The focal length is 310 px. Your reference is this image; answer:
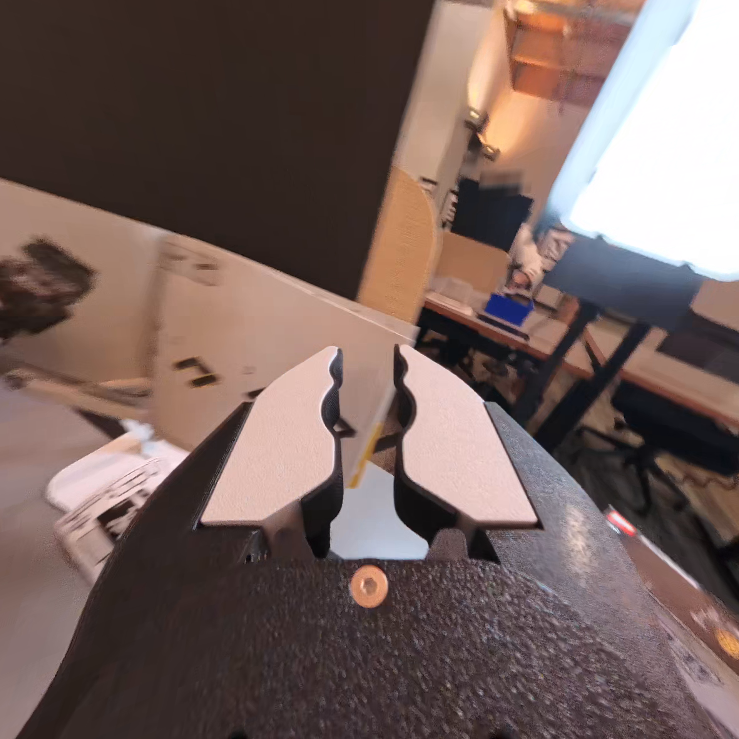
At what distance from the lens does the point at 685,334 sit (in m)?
1.81

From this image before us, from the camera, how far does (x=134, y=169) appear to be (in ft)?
0.69

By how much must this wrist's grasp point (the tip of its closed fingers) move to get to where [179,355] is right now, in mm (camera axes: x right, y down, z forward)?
(-129, -1, 66)

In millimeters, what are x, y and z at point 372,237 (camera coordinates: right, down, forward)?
(2, -86, 202)

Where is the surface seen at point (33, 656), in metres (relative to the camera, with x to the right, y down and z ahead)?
(-0.242, 0.206, 0.223)

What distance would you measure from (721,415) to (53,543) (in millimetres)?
1773

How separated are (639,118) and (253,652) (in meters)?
0.47

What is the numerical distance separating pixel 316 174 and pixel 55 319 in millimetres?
211

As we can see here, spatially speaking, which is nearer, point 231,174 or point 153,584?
point 153,584

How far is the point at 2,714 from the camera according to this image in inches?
7.86

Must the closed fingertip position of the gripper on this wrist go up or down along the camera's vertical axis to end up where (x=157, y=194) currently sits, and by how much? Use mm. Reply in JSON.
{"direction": "up", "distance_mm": 112}

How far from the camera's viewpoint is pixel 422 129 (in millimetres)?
3742

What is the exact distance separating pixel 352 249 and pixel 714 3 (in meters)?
0.33

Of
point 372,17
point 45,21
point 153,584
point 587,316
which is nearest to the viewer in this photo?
point 153,584

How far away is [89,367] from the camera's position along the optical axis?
0.747 feet

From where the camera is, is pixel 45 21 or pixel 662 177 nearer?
pixel 45 21

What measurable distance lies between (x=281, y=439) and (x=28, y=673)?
319 millimetres

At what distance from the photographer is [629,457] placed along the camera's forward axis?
1.82 metres

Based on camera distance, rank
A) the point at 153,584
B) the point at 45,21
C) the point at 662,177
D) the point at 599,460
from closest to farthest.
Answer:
the point at 153,584
the point at 45,21
the point at 662,177
the point at 599,460

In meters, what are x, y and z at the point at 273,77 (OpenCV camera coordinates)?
(-0.059, -0.180, 0.192)

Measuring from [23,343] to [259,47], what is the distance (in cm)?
25.8

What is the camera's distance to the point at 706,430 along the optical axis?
4.166ft

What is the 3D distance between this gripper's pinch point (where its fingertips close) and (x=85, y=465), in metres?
0.39

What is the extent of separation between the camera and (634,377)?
1.19 metres

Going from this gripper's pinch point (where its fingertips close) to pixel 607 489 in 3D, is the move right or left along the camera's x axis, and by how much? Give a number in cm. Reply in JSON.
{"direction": "right", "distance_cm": 137.8}

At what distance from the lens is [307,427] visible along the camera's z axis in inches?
3.35

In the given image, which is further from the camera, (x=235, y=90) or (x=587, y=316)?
(x=587, y=316)
